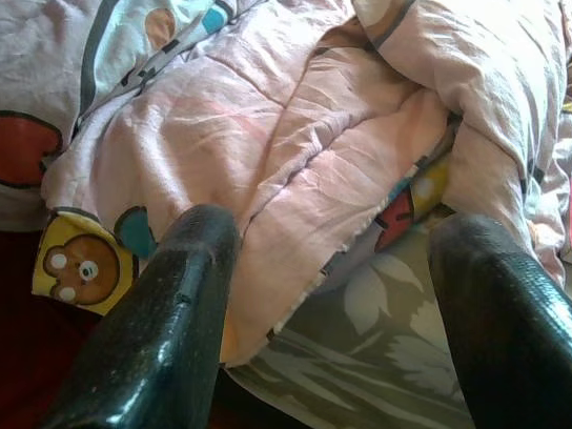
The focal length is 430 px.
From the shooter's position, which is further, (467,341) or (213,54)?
(213,54)

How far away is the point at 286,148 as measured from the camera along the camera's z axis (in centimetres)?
28.5

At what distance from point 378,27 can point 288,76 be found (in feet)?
0.275

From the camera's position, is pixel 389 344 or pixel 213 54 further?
pixel 213 54

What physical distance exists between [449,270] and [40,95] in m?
0.307

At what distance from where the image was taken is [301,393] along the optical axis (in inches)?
15.07

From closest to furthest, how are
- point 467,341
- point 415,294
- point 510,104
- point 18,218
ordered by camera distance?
point 467,341 < point 510,104 < point 415,294 < point 18,218

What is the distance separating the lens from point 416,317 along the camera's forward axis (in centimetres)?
29.1

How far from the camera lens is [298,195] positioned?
261 mm

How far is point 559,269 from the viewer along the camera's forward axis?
272 millimetres

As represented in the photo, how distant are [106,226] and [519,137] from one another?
28.1cm

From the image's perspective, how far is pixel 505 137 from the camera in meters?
0.247

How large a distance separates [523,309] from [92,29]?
0.341 metres

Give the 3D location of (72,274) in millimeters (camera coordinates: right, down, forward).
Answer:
(-150, 42, 302)

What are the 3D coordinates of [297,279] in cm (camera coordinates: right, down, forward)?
(0.6, 3.7, 24.5)

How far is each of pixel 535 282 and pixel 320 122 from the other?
0.243m

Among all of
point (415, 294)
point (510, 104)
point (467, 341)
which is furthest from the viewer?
point (415, 294)

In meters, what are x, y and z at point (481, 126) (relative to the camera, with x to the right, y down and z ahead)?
(0.116, -0.053, 0.249)

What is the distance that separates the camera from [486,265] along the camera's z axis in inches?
2.87

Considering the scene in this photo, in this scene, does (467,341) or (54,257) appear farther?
(54,257)

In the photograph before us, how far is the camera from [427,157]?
27.3 cm

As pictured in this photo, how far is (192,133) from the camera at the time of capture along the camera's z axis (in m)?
0.313

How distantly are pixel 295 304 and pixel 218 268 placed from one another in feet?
0.554
